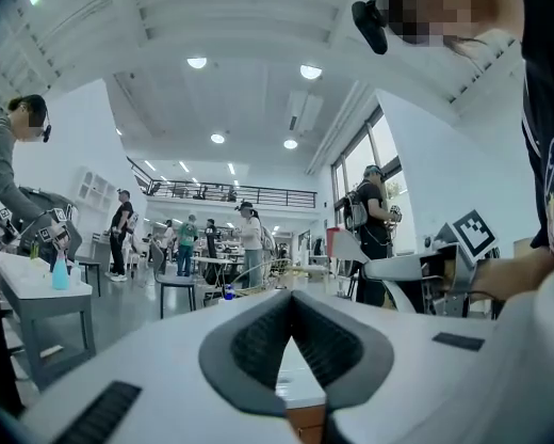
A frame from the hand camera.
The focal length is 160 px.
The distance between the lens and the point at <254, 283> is 223.7 cm.
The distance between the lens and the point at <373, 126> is 342.2 cm.
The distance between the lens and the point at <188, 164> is 684.3 cm.
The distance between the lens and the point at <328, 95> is 388.5 cm.
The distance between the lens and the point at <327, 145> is 507.5 cm.
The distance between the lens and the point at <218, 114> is 499.6 cm.
